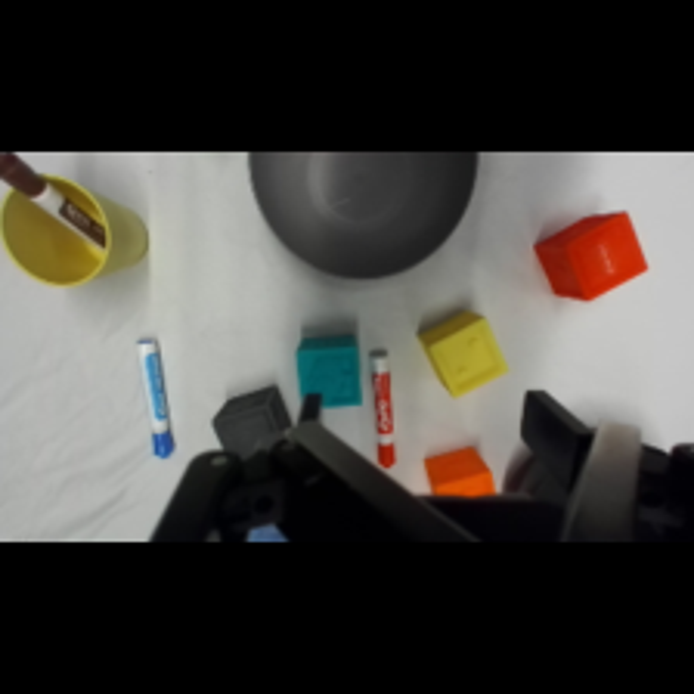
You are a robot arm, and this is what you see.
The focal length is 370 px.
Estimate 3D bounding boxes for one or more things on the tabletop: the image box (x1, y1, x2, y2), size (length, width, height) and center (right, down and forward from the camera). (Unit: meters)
- red block: [536, 214, 648, 301]; [0.064, 0.062, 0.054]; [0.217, -0.083, 0.345] m
- yellow block: [418, 313, 508, 397]; [0.064, 0.060, 0.051]; [0.107, 0.004, 0.363] m

